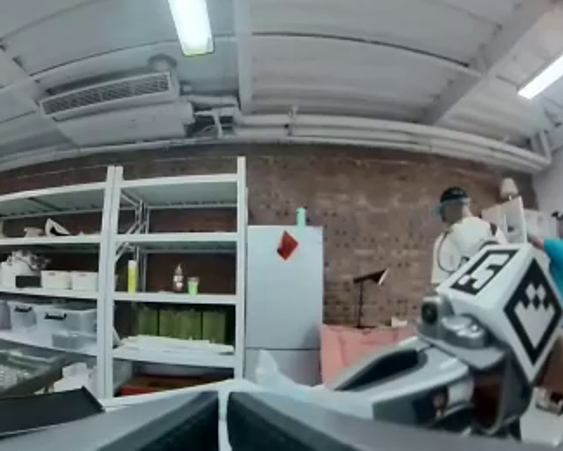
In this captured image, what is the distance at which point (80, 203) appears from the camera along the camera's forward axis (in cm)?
206.4

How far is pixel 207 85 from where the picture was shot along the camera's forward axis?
7.571ft

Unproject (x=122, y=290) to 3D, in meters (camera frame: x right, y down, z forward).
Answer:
(-1.380, 0.553, 1.945)

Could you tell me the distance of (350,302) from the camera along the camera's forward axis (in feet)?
7.982

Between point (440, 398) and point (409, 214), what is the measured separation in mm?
2852

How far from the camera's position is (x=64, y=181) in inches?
92.69

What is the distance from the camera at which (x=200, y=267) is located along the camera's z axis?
224.6cm

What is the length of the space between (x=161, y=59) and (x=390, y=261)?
255.2cm

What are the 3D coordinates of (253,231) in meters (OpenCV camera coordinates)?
(-0.190, 0.040, 1.827)

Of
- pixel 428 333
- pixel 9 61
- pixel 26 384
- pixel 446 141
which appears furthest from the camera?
pixel 446 141

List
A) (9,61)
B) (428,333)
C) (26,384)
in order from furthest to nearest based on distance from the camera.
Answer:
(9,61)
(26,384)
(428,333)

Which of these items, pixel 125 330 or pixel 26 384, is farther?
pixel 125 330

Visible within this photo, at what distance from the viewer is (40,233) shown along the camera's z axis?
5.409ft

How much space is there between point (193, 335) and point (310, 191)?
172.9 cm

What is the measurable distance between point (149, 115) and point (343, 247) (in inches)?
85.18

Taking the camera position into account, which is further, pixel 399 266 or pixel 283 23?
pixel 399 266

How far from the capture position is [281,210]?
2.559 m

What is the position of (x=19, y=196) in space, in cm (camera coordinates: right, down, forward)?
(-232.6, -35.9, 164.6)

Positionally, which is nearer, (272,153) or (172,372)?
(172,372)

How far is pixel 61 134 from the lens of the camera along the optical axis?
8.024 ft

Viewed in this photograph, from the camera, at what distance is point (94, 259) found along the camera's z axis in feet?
6.904

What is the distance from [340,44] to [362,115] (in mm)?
1047

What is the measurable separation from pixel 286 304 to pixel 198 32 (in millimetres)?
1796
